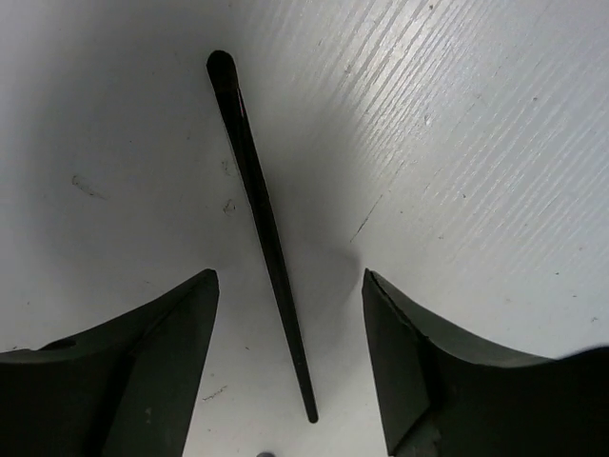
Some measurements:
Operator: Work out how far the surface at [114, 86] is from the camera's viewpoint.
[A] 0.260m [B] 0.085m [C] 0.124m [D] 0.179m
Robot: C
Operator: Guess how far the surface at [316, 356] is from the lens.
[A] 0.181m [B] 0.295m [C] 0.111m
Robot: A
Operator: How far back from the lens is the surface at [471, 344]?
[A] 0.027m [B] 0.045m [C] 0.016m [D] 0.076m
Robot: D
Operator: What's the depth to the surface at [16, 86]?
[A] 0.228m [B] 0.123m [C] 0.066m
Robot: B
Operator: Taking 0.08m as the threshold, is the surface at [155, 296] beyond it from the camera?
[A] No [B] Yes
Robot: B
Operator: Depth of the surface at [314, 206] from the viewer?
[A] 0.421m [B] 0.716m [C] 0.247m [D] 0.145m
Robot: D
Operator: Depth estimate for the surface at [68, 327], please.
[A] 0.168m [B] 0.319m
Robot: A
